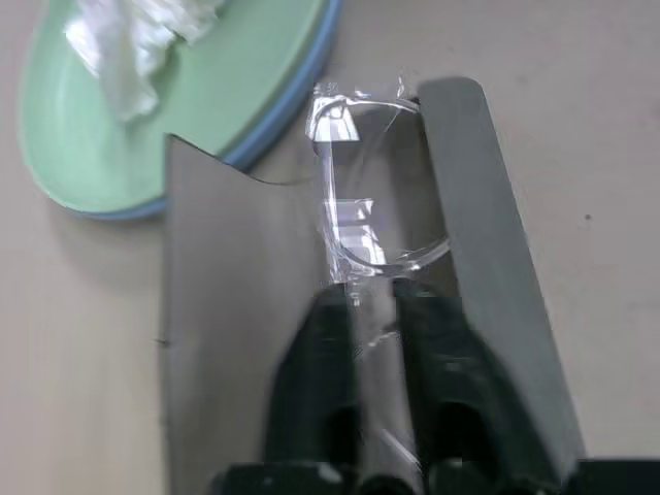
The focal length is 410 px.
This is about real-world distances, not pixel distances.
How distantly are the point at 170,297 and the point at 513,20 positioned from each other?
148 millimetres

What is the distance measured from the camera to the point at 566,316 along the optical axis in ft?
0.39

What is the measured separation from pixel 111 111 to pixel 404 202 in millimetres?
170

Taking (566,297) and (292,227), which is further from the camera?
(292,227)

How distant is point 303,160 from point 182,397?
9.6cm

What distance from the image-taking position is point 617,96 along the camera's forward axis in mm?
125

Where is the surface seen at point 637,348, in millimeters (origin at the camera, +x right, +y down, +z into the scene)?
(84, 27, 110)

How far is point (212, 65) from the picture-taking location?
0.622 ft

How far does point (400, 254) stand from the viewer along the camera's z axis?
124 millimetres

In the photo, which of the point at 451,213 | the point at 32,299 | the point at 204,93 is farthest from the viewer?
the point at 32,299

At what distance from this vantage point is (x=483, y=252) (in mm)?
106

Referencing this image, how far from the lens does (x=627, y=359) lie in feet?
0.36

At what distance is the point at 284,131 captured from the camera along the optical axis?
0.552 feet

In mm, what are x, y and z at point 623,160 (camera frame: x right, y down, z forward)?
(88, -27, 120)

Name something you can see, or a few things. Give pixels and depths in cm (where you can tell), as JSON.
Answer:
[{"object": "open grey case", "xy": [238, 310], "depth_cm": 12.5}, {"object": "clear-framed glasses", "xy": [356, 221]}]

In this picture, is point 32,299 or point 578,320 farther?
point 32,299

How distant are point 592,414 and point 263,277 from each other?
10.5 cm

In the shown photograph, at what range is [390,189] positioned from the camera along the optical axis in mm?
131
